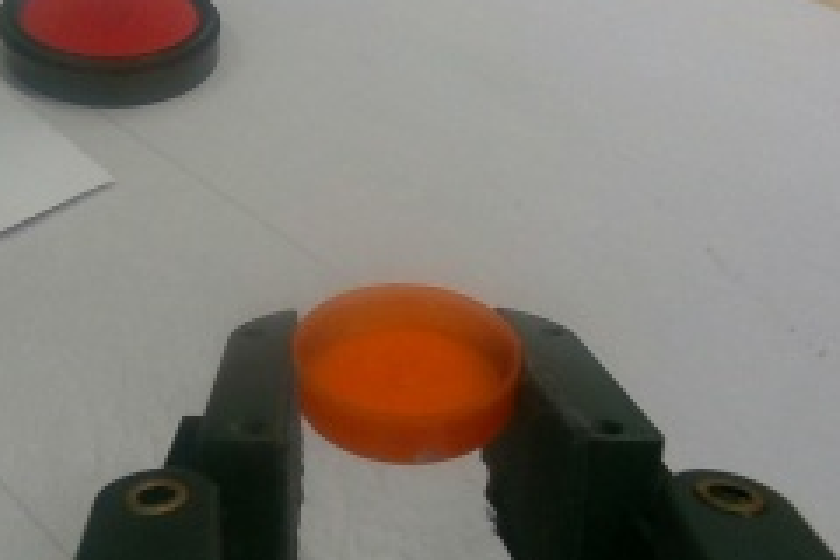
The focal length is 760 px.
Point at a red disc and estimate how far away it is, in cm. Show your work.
Location: (103, 15)
Edge pixels: (22, 14), (197, 14)
Size in pixels = 197 - 22 = 175 px
Physical size ≈ 5.4 cm
Distance from the camera = focal length × physical size / size in pixels = 760 × 5.4 / 175 = 23.5 cm
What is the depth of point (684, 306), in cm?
19.9
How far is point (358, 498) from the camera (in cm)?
15.2
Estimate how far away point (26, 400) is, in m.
0.16
